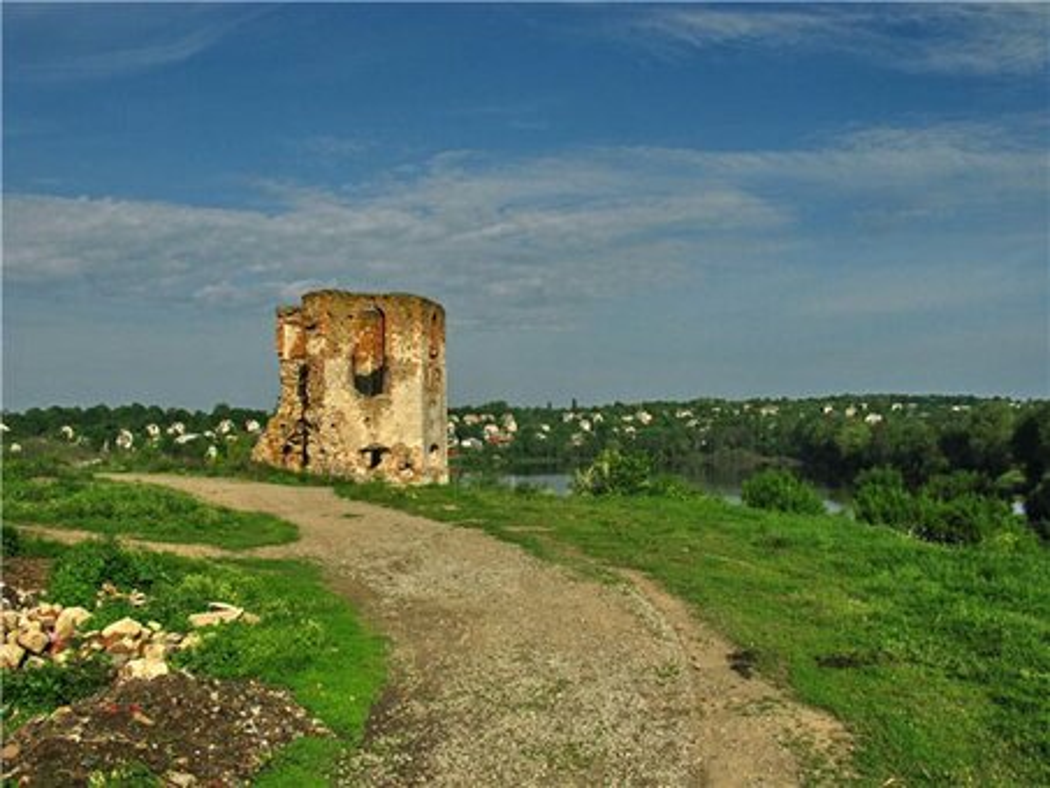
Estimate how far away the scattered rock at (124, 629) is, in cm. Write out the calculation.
Edges: (101, 630), (142, 628)
True size ≈ 39.3 cm
Size in pixels = √((142 - 101)² + (630 - 628)²) = 41 px
Focal length ≈ 1050 px
Depth = focal length × true size / size in pixels = 1050 × 39.3 / 41 = 1006.5 cm
